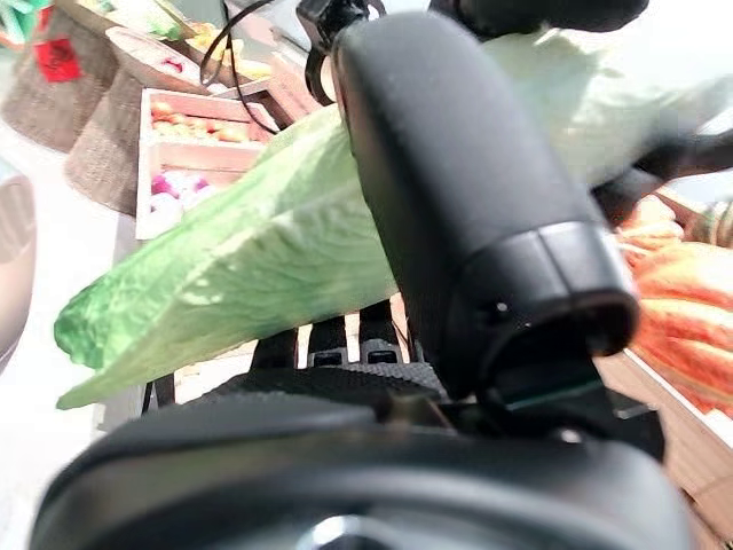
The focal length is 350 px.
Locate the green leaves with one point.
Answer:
(252, 252)

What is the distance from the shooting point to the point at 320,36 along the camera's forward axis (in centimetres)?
21.3

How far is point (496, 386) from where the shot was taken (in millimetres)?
55
